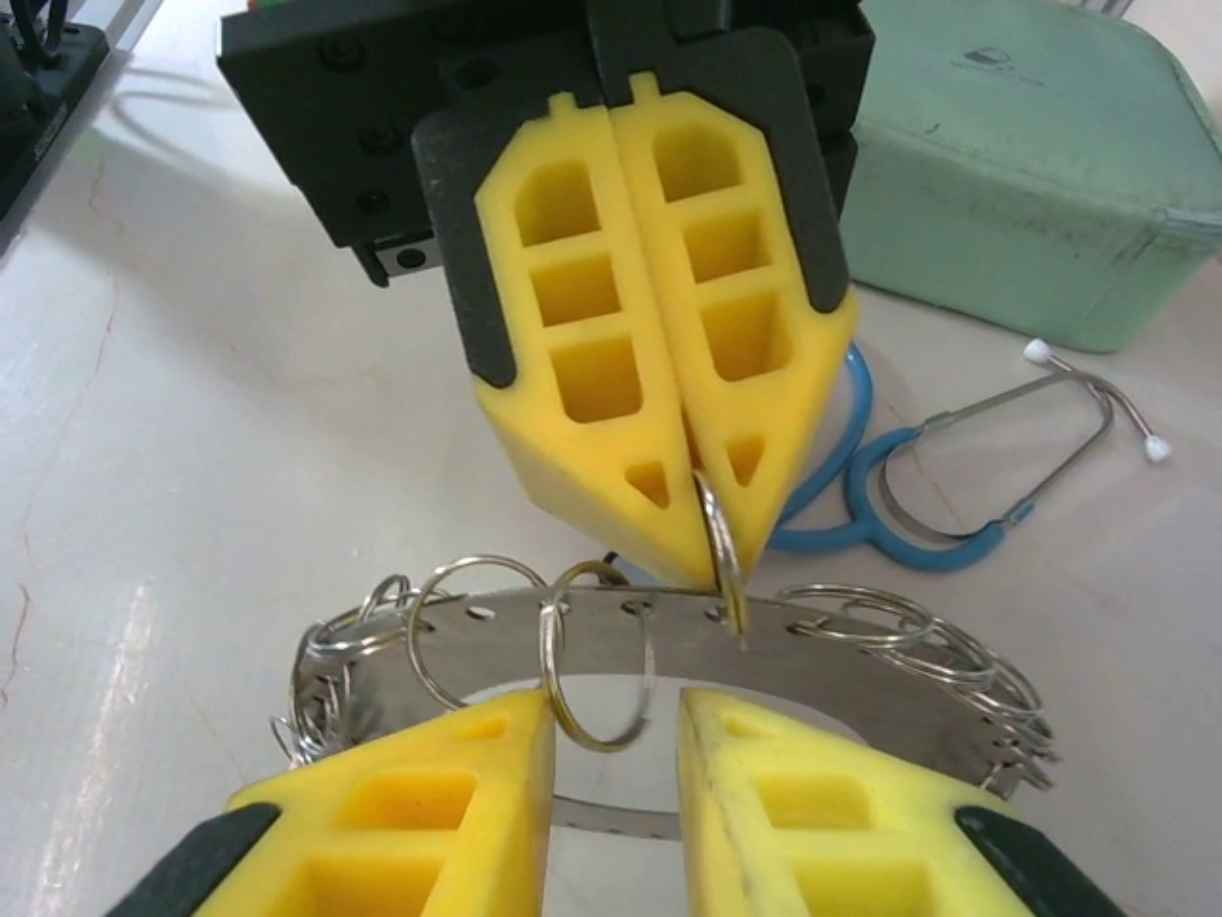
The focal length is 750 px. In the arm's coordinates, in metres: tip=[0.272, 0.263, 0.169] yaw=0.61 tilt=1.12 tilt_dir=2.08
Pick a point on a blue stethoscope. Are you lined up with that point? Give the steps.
Blue stethoscope: pixel (961, 549)
Where the gripper would land if lowered vertically: (509, 892)
Error right in the image ≈ 0.177 m
Error up in the image ≈ 0.130 m
Image right, in the arm's axes = (cos(yaw), sin(yaw)) = (cos(0.61), sin(0.61)) = (0.820, 0.573)
Image up, in the arm's axes = (-sin(yaw), cos(yaw)) = (-0.573, 0.820)
Move = error right × image right + error up × image up = 0.177 × (0.820, 0.573) + 0.130 × (-0.573, 0.820) = (0.071, 0.208) m
Goal = tip + move = (0.272, 0.263) + (0.071, 0.208) = (0.343, 0.471) m
Distance to move = √(0.071² + 0.208²) = 0.220 m
Lined up (within 0.02 m)? 0.220 ≥ 0.02, so no
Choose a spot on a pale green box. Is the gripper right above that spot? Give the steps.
Pale green box: pixel (1037, 190)
Where the gripper would land if lowered vertically: (509, 892)
Error right in the image ≈ 0.220 m
Error up in the image ≈ 0.289 m
Image right, in the arm's axes = (cos(yaw), sin(yaw)) = (cos(0.61), sin(0.61)) = (0.820, 0.573)
Image up, in the arm's axes = (-sin(yaw), cos(yaw)) = (-0.573, 0.820)
Move = error right × image right + error up × image up = 0.220 × (0.820, 0.573) + 0.289 × (-0.573, 0.820) = (0.015, 0.363) m
Goal = tip + move = (0.272, 0.263) + (0.015, 0.363) = (0.287, 0.626) m
Distance to move = √(0.015² + 0.363²) = 0.363 m
Lined up (within 0.02 m)? 0.363 ≥ 0.02, so no
